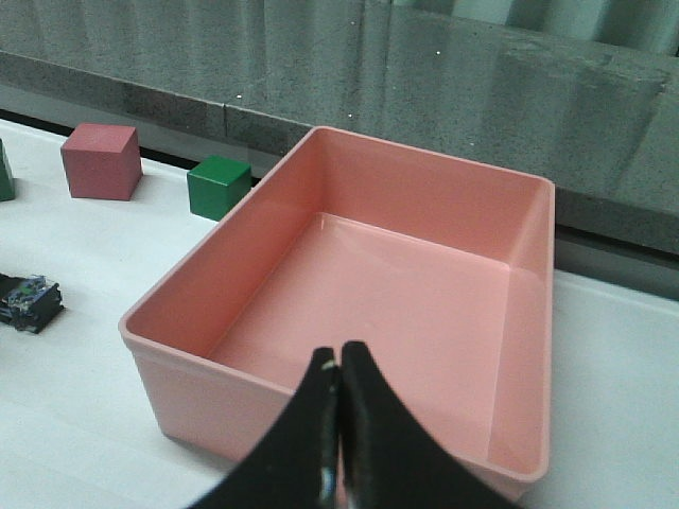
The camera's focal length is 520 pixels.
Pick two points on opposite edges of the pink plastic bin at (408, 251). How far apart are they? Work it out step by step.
Actual span ≈ 24.7 cm
Opposite edges: (163, 277), (550, 331)
Span in the image = √((550 - 163)² + (331 - 277)²) = 391 px
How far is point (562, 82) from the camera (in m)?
0.761
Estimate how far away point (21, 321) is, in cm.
41.0
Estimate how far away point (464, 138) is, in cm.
57.0
